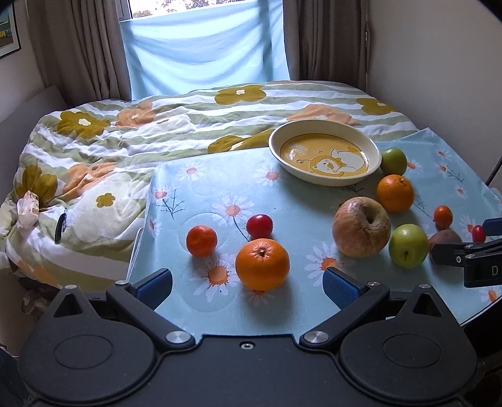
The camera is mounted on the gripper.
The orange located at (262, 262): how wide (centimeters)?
5.6 centimeters
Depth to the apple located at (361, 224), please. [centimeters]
22.7 centimeters
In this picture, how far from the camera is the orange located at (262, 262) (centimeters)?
22.9 centimeters
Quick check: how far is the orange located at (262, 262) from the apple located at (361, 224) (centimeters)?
11.2 centimeters
